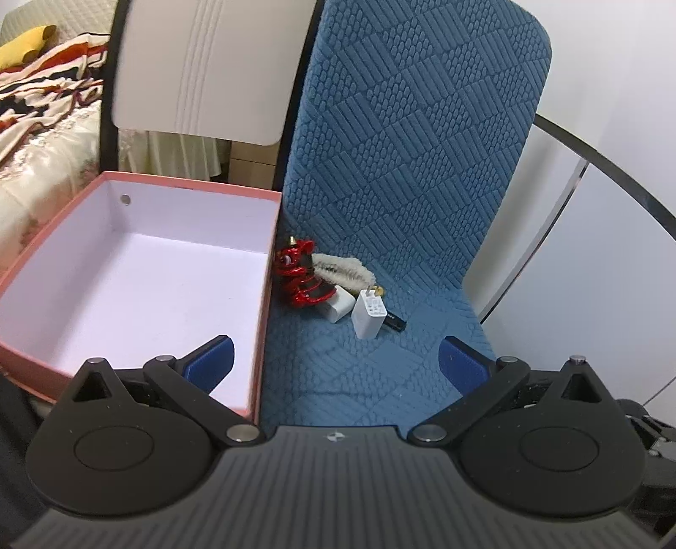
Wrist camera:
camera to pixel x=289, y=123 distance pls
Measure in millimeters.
Approximately 396mm
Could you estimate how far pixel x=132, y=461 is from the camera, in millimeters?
Approximately 42mm
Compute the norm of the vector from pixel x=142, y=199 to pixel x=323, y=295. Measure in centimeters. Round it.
Approximately 32cm
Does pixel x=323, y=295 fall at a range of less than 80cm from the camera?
Yes
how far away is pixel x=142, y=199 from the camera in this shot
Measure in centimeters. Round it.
Approximately 42cm
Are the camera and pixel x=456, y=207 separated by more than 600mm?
No
